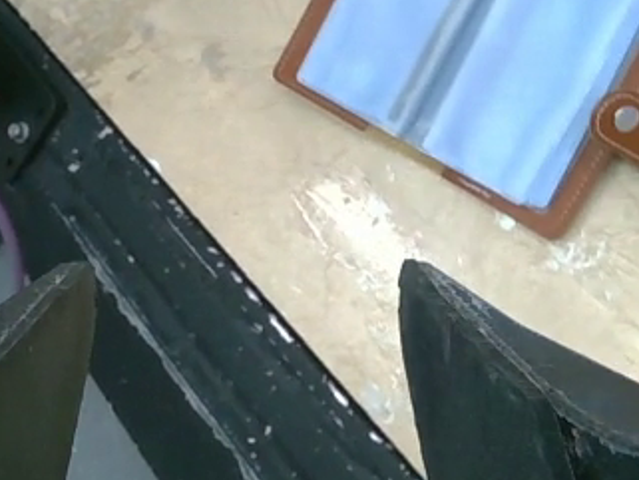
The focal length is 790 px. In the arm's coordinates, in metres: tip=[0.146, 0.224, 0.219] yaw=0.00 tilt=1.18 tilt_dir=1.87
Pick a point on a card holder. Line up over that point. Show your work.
Card holder: at (508, 58)
Where the gripper would land: (546, 316)
Error right in the picture: about -0.003 m
Error up in the picture: about 0.105 m
Picture right, in the arm's axes = (cos(yaw), sin(yaw)) = (cos(0.00), sin(0.00)) = (1.000, 0.000)
Picture up, in the arm's axes = (-sin(yaw), cos(yaw)) = (0.000, 1.000)
Move = error right * picture right + error up * picture up = -0.003 * (1.000, 0.000) + 0.105 * (0.000, 1.000) = (-0.003, 0.105) m
New position = tip + move = (0.146, 0.224) + (-0.003, 0.105) = (0.143, 0.329) m
Distance to move = sqrt((-0.003)^2 + 0.105^2) = 0.105 m
Lined up before moving (within 0.02 m)? 0.105 >= 0.02, so no
